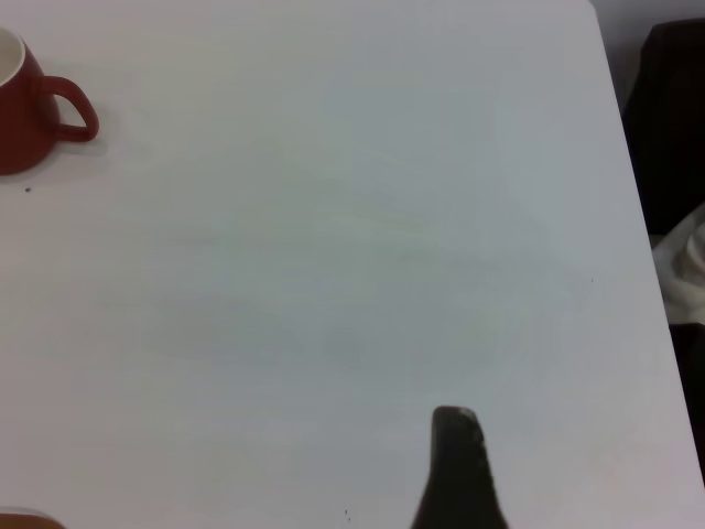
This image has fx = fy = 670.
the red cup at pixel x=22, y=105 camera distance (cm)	51
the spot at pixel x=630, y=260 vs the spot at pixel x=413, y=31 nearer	spot at pixel x=630, y=260
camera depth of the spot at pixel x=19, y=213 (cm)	54
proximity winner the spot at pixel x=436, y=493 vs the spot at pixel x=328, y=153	spot at pixel x=436, y=493
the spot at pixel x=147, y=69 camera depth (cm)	64
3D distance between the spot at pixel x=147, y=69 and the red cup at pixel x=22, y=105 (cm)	15
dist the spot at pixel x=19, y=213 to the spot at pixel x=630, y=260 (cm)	51
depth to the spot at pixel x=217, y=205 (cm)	57
